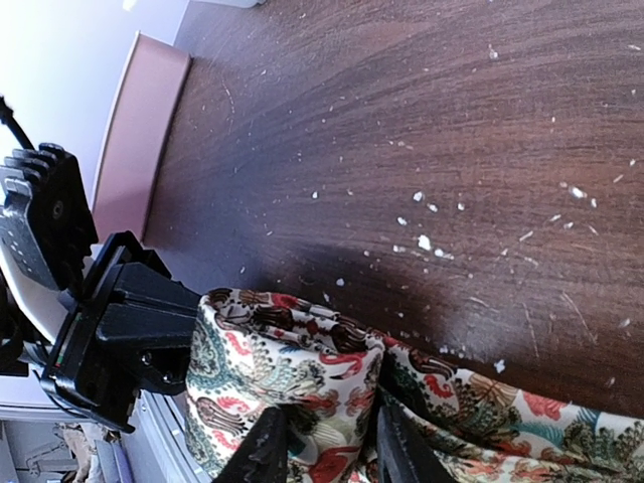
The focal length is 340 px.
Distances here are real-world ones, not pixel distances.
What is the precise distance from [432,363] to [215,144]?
0.233 meters

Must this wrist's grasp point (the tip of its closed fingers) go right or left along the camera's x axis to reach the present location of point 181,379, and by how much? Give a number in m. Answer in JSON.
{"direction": "left", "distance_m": 0.077}

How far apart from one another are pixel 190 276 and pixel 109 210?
0.747 ft

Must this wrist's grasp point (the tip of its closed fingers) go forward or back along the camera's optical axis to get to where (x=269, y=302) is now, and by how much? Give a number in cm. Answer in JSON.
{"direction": "forward", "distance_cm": 2.2}

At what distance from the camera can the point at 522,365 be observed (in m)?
0.075

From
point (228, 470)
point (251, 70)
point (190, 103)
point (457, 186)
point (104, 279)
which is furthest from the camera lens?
point (190, 103)

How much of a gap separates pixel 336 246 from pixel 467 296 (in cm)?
5.9

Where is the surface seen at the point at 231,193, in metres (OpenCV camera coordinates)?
(-0.063, -0.030, 0.219)

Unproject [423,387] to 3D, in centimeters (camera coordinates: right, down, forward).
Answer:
(2.9, 4.5, 9.4)

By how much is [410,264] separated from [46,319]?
17.7 cm

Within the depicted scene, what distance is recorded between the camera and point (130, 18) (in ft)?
1.811

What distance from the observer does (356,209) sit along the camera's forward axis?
0.129 meters

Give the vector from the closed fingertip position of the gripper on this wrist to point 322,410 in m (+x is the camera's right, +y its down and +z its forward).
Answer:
(-0.003, -0.009, -0.007)

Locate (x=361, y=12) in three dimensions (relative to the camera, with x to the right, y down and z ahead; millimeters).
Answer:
(17, -110, 140)

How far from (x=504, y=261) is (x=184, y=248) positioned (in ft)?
0.872

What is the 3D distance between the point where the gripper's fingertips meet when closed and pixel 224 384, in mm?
34

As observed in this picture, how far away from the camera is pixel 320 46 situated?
0.162 meters

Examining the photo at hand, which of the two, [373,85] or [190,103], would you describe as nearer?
[373,85]

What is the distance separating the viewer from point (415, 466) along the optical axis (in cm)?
6.0

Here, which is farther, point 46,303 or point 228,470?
point 46,303

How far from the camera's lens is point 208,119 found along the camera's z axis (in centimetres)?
28.5

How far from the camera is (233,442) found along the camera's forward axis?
94mm

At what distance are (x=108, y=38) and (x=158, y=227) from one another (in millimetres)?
509

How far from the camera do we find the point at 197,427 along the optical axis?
0.101 metres

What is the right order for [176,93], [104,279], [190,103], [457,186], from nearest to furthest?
[457,186], [104,279], [190,103], [176,93]

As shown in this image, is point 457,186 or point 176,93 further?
point 176,93

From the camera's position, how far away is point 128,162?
1.260ft
